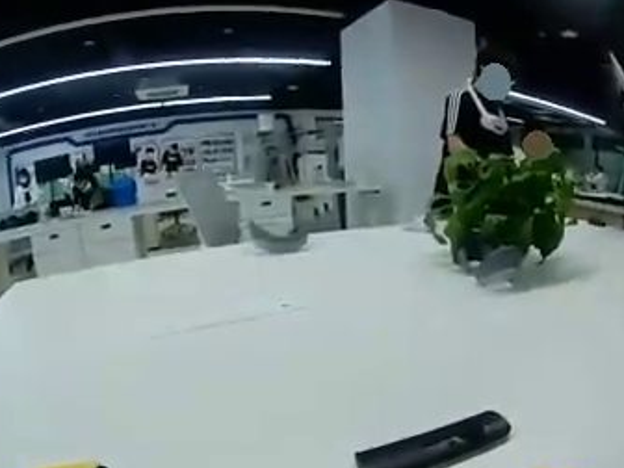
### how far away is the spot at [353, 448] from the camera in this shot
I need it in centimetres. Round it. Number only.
31

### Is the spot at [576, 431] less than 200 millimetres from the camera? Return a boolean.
false

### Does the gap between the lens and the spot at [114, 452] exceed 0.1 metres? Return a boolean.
true

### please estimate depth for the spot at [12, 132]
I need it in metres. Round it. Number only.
4.34

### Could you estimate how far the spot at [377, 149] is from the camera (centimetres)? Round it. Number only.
330

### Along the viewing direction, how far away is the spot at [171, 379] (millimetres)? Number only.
444

